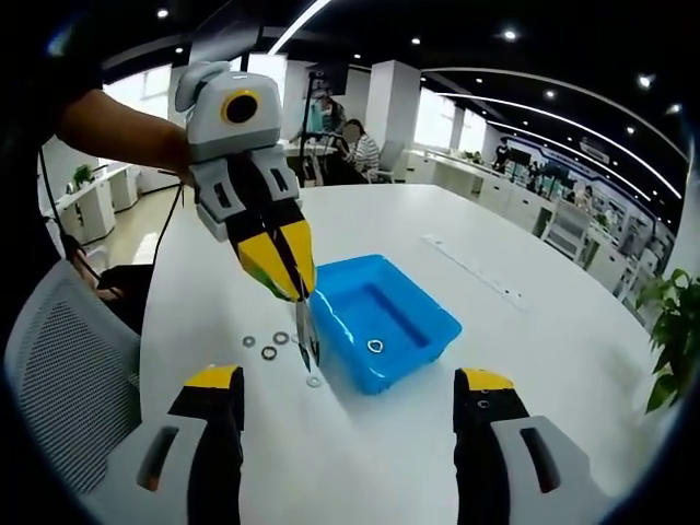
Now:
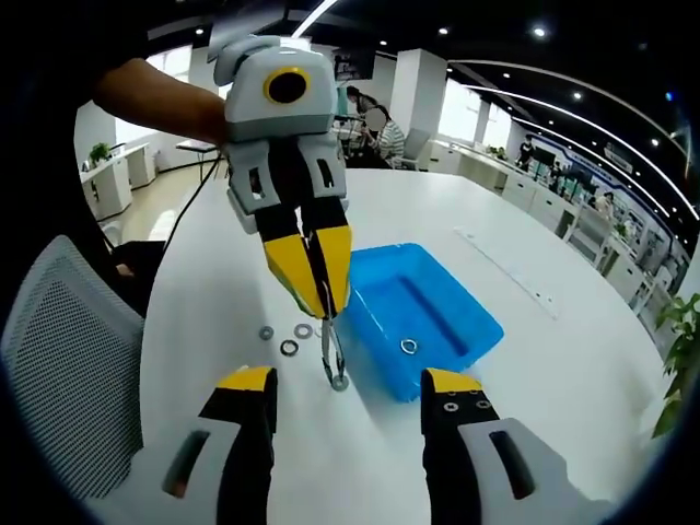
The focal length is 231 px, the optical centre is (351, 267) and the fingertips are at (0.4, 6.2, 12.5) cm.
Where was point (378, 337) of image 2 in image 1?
[347, 339]
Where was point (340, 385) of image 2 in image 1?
[315, 382]
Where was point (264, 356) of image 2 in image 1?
[246, 361]
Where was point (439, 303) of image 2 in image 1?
[402, 306]
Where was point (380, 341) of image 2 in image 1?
[348, 343]
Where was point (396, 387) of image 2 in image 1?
[364, 382]
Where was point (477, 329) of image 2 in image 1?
[437, 327]
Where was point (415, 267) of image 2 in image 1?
[379, 276]
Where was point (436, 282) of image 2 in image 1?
[399, 288]
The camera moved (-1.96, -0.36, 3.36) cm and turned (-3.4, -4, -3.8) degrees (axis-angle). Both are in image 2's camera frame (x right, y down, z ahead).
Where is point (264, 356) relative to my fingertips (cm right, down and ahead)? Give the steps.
Same point in image 1: (246, 361)
Lens distortion: too large to triangulate
Depth by eye ~ 20.0 cm
Right of the camera ~ -8.4 cm
Down from the camera ~ 8.5 cm
Offset = (right, down, depth) - fingertips = (-8.4, 8.5, 20.0) - (0.4, 6.2, 12.5) = (-8.8, 2.3, 7.5) cm
Between the fingers? no
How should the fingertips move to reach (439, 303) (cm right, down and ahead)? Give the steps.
Same point in image 1: (402, 306)
Lens distortion: too large to triangulate
Depth by eye ~ 26.6 cm
Right of the camera ~ 10.7 cm
Down from the camera ~ 4.4 cm
Offset = (right, down, depth) - fingertips = (10.7, 4.4, 26.6) - (0.4, 6.2, 12.5) = (10.3, -1.8, 14.1) cm
Between the fingers? no
